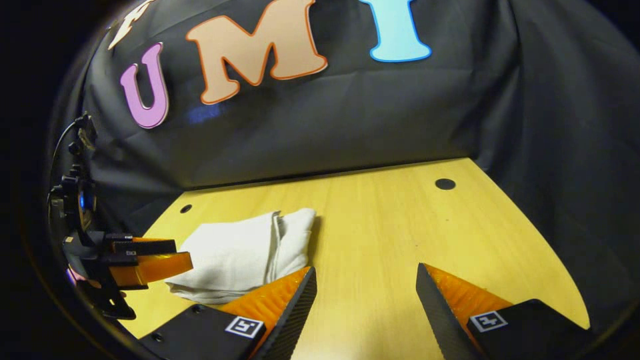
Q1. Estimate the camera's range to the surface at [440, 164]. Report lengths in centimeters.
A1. It's 61.3 cm away.

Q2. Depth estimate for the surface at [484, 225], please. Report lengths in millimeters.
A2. 367 mm.

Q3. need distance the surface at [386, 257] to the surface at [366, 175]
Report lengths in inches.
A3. About 13.1 in apart.

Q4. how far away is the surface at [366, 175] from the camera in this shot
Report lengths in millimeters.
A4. 644 mm from the camera.

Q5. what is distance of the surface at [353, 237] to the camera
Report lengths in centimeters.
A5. About 43.7 cm.

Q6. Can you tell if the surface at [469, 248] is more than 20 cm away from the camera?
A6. Yes.

